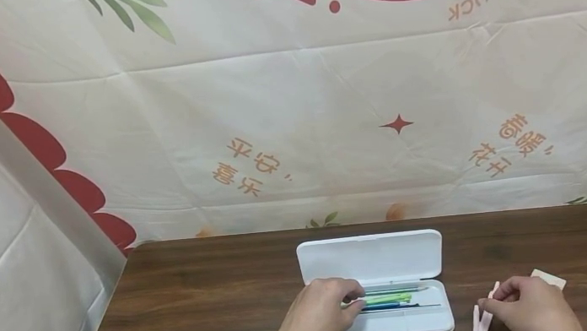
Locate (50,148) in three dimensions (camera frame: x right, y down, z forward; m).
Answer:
(-0.335, -0.022, 0.606)

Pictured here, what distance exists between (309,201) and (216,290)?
0.22m

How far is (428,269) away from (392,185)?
156 millimetres

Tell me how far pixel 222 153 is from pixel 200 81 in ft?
0.38

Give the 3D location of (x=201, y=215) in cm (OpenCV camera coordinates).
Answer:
(-15.5, 9.5, 69.1)

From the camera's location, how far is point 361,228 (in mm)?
704

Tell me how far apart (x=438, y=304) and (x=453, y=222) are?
0.619 ft

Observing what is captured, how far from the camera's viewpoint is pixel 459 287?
0.54 meters

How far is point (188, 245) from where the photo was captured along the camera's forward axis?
0.74 meters

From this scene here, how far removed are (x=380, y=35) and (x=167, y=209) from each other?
17.50 inches

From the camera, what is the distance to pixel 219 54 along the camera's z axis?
0.48m

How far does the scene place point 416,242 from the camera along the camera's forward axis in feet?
1.74

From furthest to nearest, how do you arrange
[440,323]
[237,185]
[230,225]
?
[230,225], [237,185], [440,323]

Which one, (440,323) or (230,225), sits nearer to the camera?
(440,323)

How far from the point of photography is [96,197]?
68.2 centimetres

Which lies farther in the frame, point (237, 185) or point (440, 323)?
point (237, 185)

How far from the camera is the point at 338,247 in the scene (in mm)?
548

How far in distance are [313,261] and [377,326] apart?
5.25 inches

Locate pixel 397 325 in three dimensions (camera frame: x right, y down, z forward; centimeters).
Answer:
(14.0, 23.9, 50.6)

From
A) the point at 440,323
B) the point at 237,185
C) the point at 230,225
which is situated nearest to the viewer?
the point at 440,323

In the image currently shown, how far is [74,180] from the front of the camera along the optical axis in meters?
0.66

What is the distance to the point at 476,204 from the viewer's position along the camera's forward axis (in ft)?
2.12
